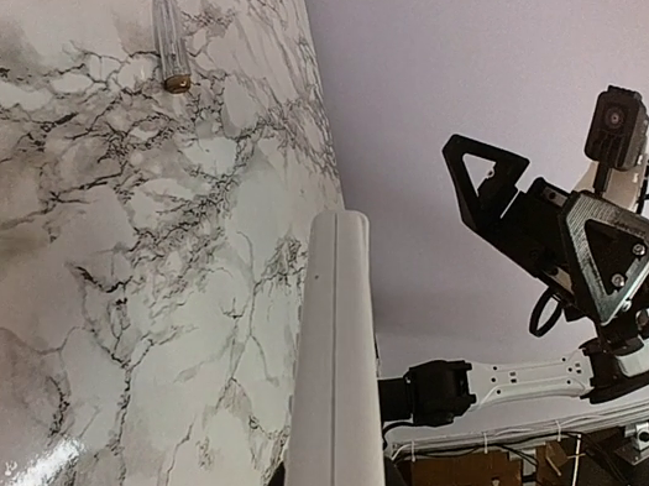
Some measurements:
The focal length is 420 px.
> Say which is nearer to the lens: point 147,255 or point 451,40.
Options: point 451,40 | point 147,255
point 147,255
> What distance separates point 522,361 from the camera?
Options: 718 mm | 403 mm
718 mm
> Report the depth value at point 401,264.
Options: 173 mm | 736 mm | 454 mm | 280 mm
736 mm
